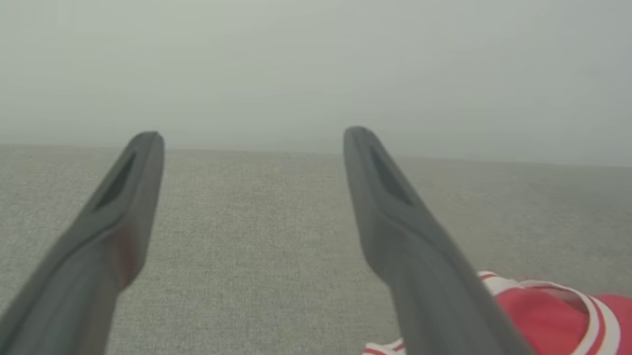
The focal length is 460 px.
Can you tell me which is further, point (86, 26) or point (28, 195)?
point (86, 26)

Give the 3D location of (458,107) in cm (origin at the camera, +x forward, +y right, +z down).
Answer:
(69.1, 21.1, -10.6)

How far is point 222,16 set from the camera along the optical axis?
1.858 ft

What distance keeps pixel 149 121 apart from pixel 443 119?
1.428 feet

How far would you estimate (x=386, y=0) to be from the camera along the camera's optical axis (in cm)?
58.8

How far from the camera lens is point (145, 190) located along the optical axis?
0.084m

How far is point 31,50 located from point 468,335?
0.657 meters

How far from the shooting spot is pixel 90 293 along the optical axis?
6.8 cm

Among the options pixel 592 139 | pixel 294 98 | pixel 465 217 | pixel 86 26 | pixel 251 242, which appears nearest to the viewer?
pixel 251 242

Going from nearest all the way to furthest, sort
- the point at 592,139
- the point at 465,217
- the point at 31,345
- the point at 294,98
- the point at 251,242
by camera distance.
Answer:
the point at 31,345 → the point at 251,242 → the point at 465,217 → the point at 294,98 → the point at 592,139

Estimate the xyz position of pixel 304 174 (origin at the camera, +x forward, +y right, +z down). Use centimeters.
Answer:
(45.7, -1.2, -0.4)

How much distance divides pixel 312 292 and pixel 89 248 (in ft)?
0.865

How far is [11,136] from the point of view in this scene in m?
0.615

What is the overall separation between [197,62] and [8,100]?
271 mm

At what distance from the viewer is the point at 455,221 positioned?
41.4cm

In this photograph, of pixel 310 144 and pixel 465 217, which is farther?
pixel 310 144

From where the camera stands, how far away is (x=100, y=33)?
55.5cm

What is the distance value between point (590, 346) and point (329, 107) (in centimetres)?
46.1

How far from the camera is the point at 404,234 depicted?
7.9 centimetres

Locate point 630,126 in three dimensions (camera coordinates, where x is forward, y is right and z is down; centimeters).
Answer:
(75.5, 50.3, -8.3)

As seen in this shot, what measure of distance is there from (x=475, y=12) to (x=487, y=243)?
0.365m

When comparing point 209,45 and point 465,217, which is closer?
point 465,217

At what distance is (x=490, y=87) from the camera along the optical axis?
0.681 meters
